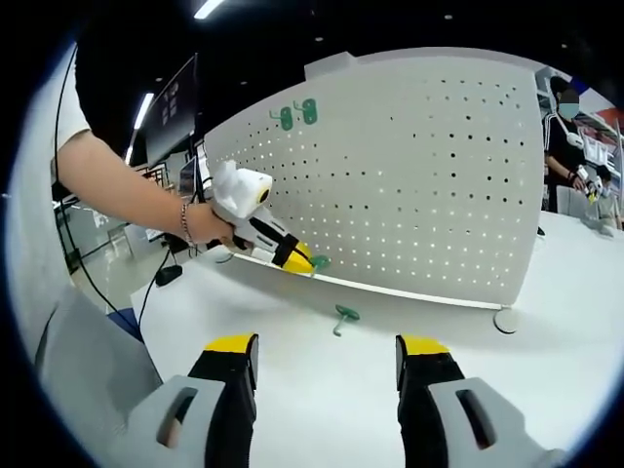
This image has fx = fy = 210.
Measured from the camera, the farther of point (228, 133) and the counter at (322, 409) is point (228, 133).
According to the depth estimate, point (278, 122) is 32.5 cm from the camera.
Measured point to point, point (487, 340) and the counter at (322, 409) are 23.7 cm apart.
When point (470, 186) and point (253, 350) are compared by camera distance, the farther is point (470, 186).
